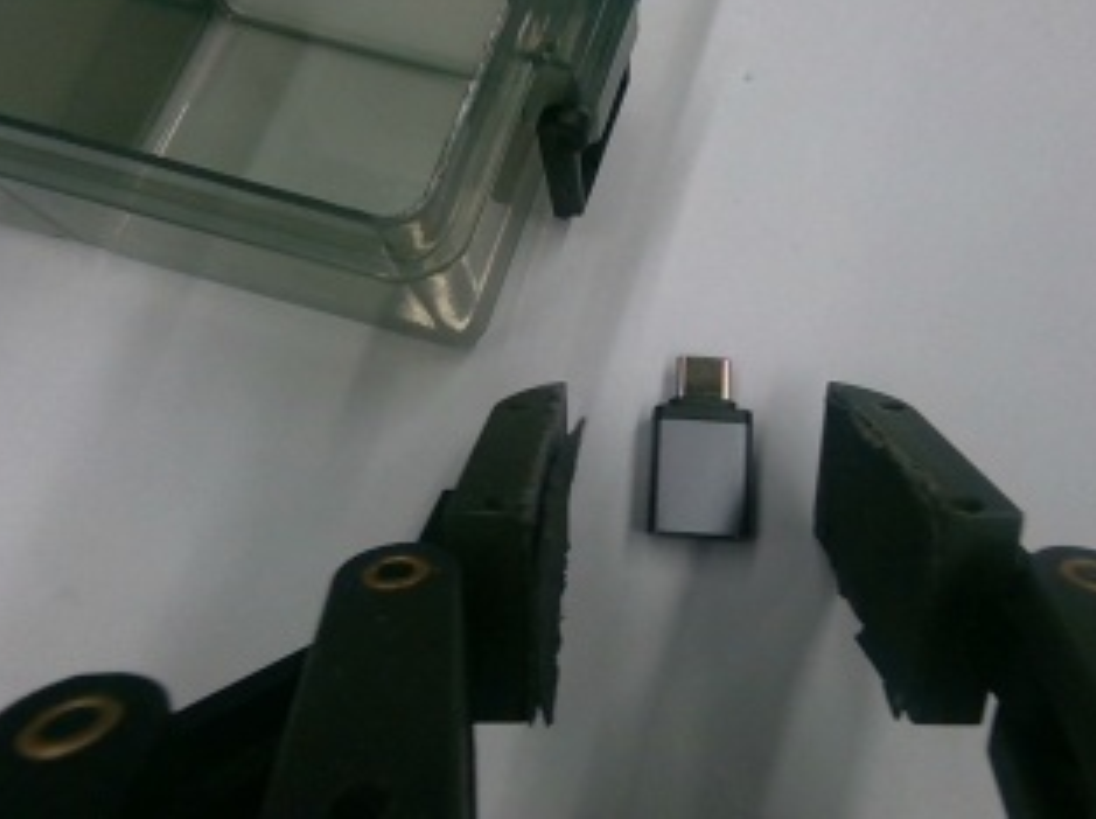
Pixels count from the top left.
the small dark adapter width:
1.4 cm
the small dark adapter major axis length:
2.8 cm
